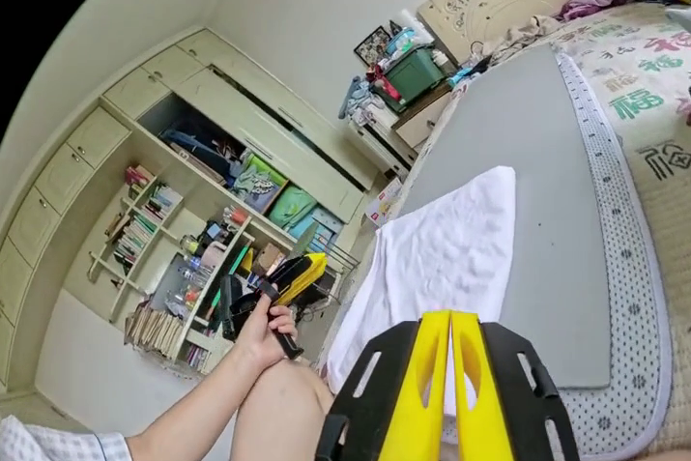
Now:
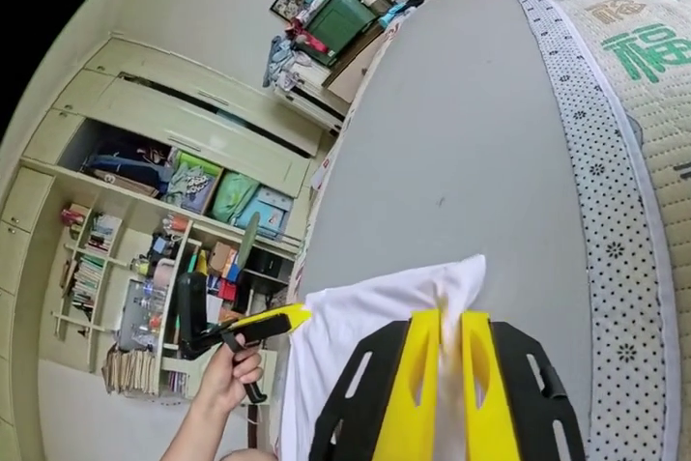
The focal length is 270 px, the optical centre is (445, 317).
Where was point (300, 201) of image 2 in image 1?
[349, 227]
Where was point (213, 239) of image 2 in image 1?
[265, 239]
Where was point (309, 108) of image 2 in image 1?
[376, 146]
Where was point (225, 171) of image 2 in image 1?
[289, 183]
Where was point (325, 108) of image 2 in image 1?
[389, 149]
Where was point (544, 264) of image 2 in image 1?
[574, 190]
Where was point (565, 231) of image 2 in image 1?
[583, 178]
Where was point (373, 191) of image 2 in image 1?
[462, 181]
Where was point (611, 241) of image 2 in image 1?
[605, 178]
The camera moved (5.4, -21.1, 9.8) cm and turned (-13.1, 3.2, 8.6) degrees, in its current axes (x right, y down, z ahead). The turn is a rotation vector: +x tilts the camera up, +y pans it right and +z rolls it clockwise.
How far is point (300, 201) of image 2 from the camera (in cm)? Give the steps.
Match in image 1: (349, 227)
Lens distortion: too large to triangulate
Depth ≈ 196.2 cm
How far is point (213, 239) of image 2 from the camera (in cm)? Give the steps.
Match in image 1: (265, 239)
Lens distortion: too large to triangulate
Depth ≈ 148.6 cm
